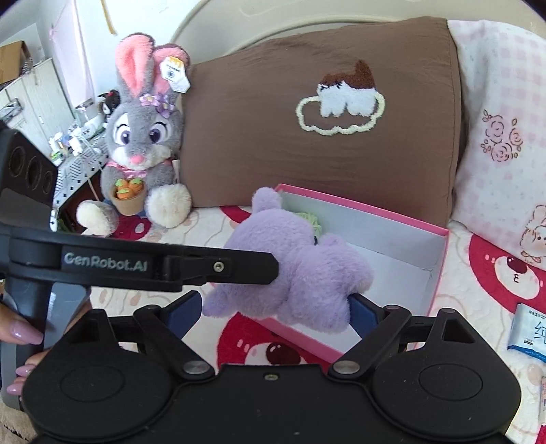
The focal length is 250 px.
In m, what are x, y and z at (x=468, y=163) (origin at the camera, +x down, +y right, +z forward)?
(-0.119, 0.321, 0.304)

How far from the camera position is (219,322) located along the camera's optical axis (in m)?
0.41

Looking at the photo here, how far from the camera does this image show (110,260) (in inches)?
3.16

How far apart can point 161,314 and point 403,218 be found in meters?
0.32

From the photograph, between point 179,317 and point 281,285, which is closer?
point 179,317

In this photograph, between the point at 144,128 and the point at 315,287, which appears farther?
the point at 144,128

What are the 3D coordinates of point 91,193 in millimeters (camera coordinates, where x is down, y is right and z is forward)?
(-220, -912, 1052)

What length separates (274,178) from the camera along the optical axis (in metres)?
0.47

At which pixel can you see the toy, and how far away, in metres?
[307, 270], 0.137 metres

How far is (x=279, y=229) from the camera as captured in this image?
155 mm

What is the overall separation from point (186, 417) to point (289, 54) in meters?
0.51

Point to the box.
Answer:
[440,260]

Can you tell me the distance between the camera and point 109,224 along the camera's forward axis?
548mm

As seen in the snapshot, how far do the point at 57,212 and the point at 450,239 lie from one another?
143.8 cm

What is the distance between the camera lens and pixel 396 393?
4.4 cm

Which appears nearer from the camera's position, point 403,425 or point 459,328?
point 403,425

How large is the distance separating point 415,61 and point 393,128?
113 mm

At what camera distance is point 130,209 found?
53.7 centimetres

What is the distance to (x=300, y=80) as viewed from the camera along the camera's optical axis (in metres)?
0.37
